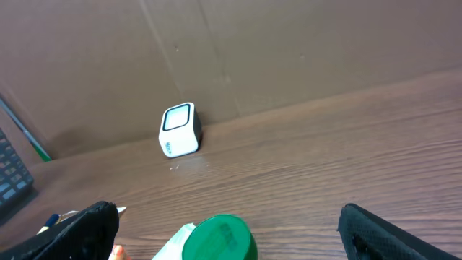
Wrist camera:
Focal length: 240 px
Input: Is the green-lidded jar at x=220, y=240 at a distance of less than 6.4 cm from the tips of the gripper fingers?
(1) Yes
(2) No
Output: (2) No
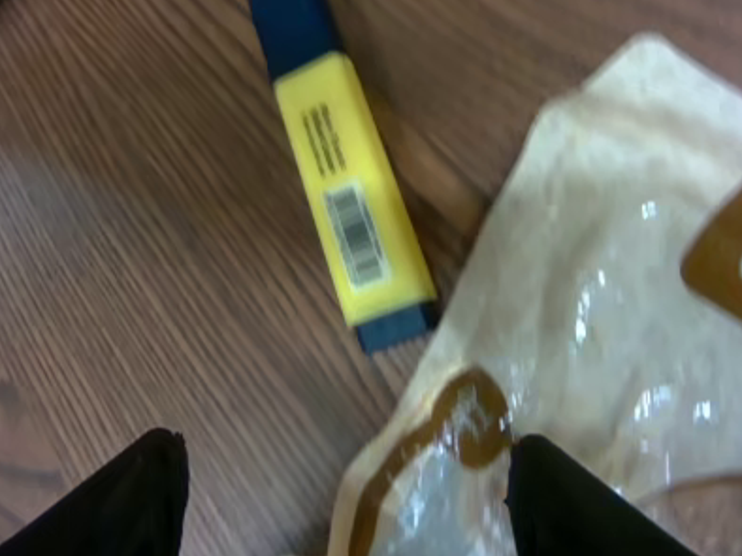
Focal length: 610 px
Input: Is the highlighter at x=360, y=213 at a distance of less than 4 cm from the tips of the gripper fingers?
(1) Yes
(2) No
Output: (2) No
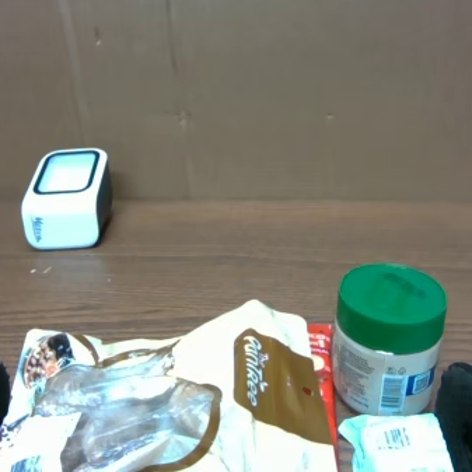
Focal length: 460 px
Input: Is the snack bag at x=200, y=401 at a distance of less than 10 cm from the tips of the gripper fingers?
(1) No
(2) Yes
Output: (1) No
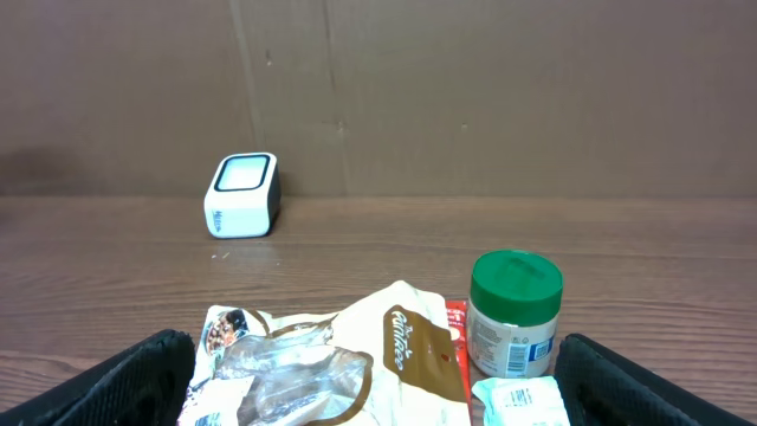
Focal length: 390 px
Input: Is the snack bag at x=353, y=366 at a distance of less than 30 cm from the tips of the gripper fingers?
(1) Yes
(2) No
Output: (1) Yes
